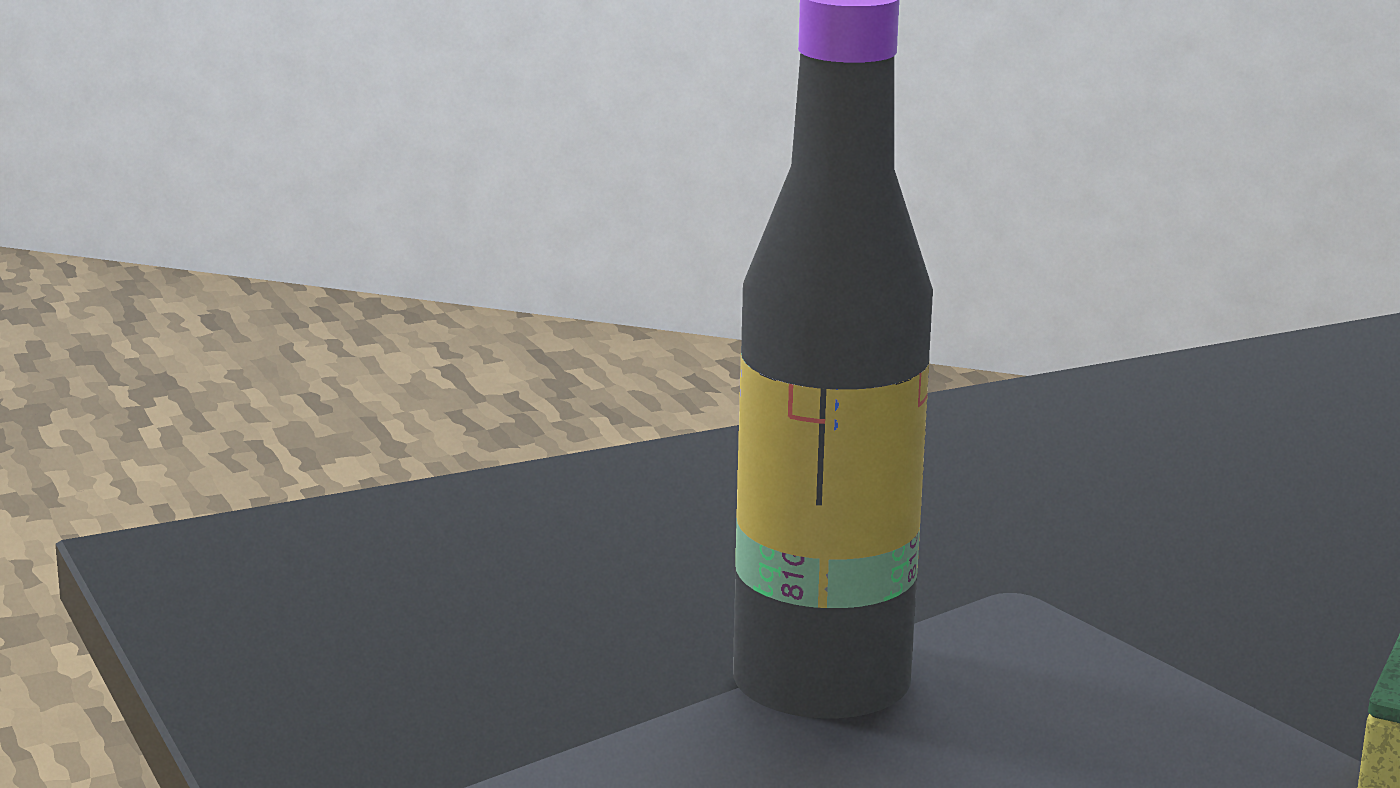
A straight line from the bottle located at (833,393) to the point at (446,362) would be two hundred seventy-one centimetres long.
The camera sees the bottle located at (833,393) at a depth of seventy-five centimetres.
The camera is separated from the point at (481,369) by three hundred forty-one centimetres.
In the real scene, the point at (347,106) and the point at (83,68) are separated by forty-four centimetres, point to point.
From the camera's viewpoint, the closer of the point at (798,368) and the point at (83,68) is the point at (798,368).
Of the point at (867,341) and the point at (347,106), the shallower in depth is the point at (867,341).
